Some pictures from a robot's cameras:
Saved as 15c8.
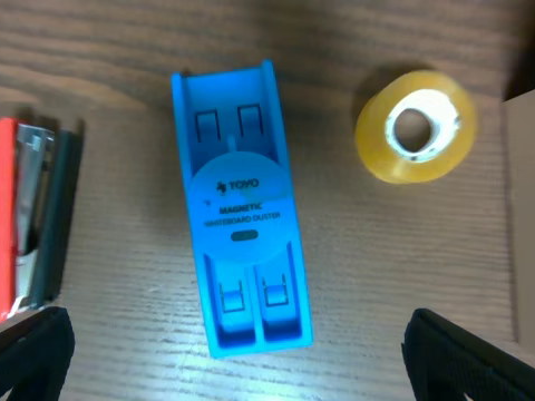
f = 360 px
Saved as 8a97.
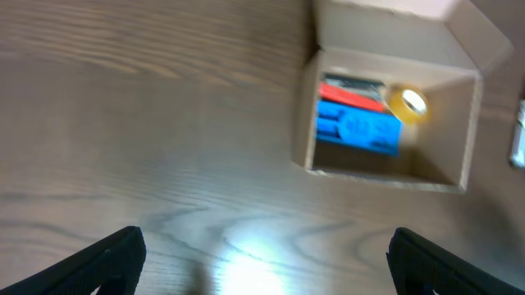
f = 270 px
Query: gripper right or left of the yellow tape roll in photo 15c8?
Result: Left.
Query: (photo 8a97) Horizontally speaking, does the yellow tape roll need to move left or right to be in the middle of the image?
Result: Left.
